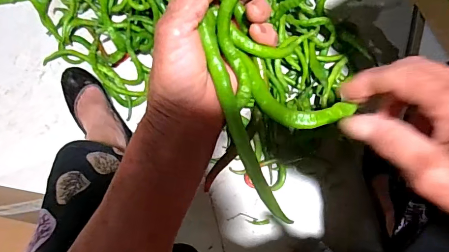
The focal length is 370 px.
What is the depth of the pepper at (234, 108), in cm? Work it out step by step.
Opposite edges: (205, 14), (281, 221)
True span ≈ 15.6 cm
Apparent span = sqrt((281 - 205)^2 + (221 - 14)^2) = 221 px
Distance = focal length * true span / apparent span = 370 * 15.6 / 221 = 26.1 cm
